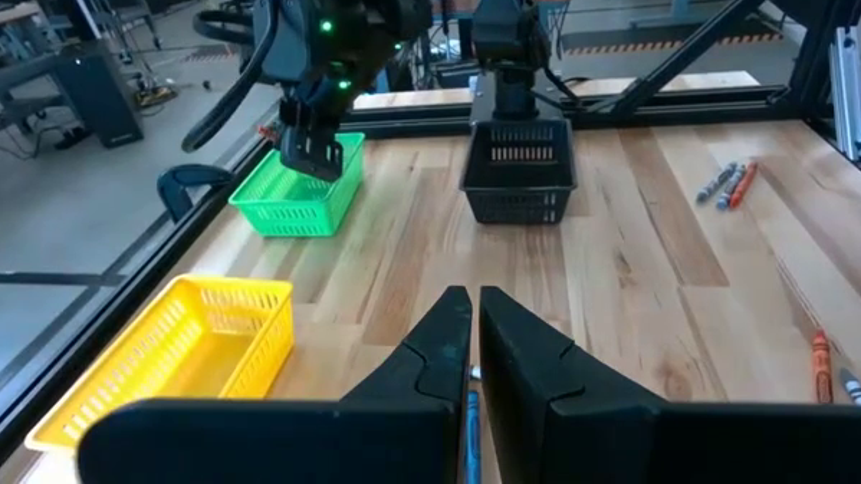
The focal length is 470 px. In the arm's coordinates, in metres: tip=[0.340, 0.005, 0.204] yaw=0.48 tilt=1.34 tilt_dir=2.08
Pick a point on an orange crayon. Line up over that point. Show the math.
Orange crayon: pixel (820, 342)
Where the gripper would land: below the picture
Offset right in the picture ~ 0.240 m
Offset up in the picture ~ 0.149 m
Picture right, in the arm's axes = (cos(yaw), sin(yaw)) = (cos(0.48), sin(0.48)) = (0.887, 0.462)
Picture up, in the arm's axes = (-sin(yaw), cos(yaw)) = (-0.462, 0.887)
Move = offset right * picture right + offset up * picture up = 0.240 * (0.887, 0.462) + 0.149 * (-0.462, 0.887) = (0.144, 0.243) m
Target = tip + move = (0.340, 0.005) + (0.144, 0.243) = (0.484, 0.248) m
Length of the move = sqrt(0.144**2 + 0.243**2) = 0.282 m
Lined up to begin with (within 0.02 m)? 0.282 >= 0.02, so no
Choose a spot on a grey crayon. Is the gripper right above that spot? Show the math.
Grey crayon: pixel (857, 392)
Where the gripper would land: below the picture
Offset right in the picture ~ 0.238 m
Offset up in the picture ~ 0.111 m
Picture right, in the arm's axes = (cos(yaw), sin(yaw)) = (cos(0.48), sin(0.48)) = (0.887, 0.462)
Picture up, in the arm's axes = (-sin(yaw), cos(yaw)) = (-0.462, 0.887)
Move = offset right * picture right + offset up * picture up = 0.238 * (0.887, 0.462) + 0.111 * (-0.462, 0.887) = (0.160, 0.208) m
Target = tip + move = (0.340, 0.005) + (0.160, 0.208) = (0.500, 0.213) m
Length of the move = sqrt(0.160**2 + 0.208**2) = 0.262 m
Lined up (within 0.02 m)? 0.262 >= 0.02, so no
